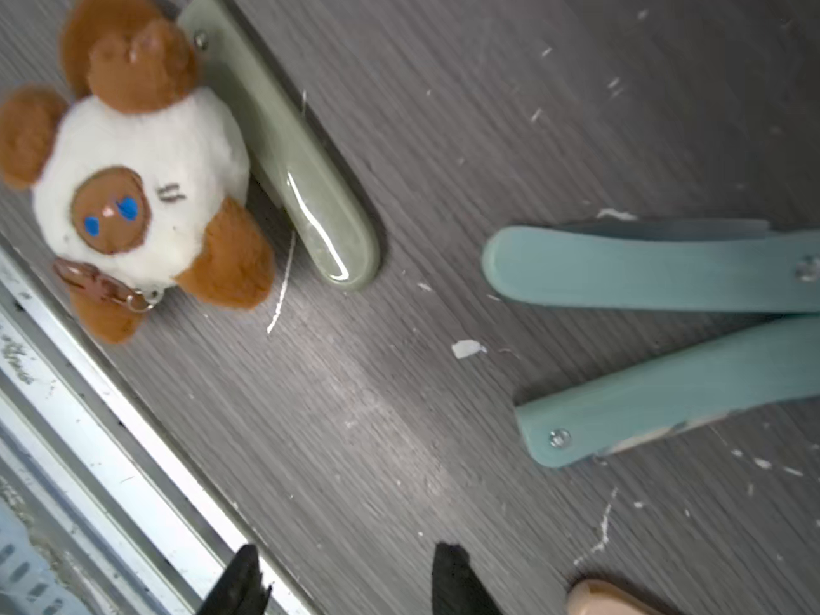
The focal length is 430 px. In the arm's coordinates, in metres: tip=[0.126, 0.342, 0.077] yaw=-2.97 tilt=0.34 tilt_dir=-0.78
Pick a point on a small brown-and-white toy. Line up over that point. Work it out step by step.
Small brown-and-white toy: pixel (139, 181)
Going straight down, the gripper lands at: (398, 429)
Offset right in the picture ≈ -0.071 m
Offset up in the picture ≈ 0.080 m
Picture right, in the arm's axes = (cos(yaw), sin(yaw)) = (cos(-2.97), sin(-2.97)) = (-0.985, -0.171)
Picture up, in the arm's axes = (-sin(yaw), cos(yaw)) = (0.171, -0.985)
Move = offset right × picture right + offset up × picture up = -0.071 × (-0.985, -0.171) + 0.080 × (0.171, -0.985) = (0.084, -0.067) m
New position = tip + move = (0.126, 0.342) + (0.084, -0.067) = (0.210, 0.275) m
Length of the move = √(0.084² + (-0.067)²) = 0.107 m
Lined up to begin with (within 0.02 m)? 0.107 ≥ 0.02, so no
